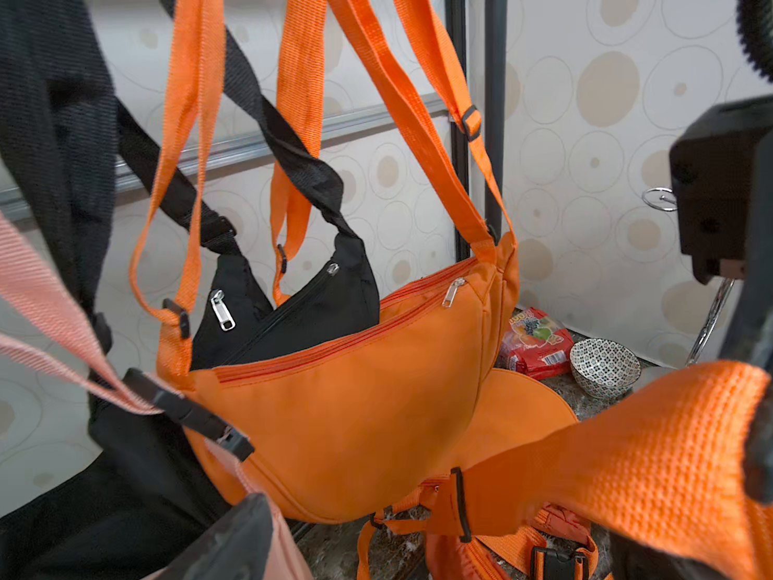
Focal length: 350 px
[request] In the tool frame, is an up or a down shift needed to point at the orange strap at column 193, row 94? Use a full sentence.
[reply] In the gripper frame, the vertical direction toward the orange strap at column 193, row 94 is up.
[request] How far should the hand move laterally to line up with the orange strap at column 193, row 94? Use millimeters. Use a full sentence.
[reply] Relative to the jaws, the side-to-side position of the orange strap at column 193, row 94 is 122 millimeters left.
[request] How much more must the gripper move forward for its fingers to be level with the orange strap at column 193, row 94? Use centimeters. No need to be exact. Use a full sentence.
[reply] Depth-wise, along the approach, the orange strap at column 193, row 94 lies in front of the fingers by 14 centimeters.
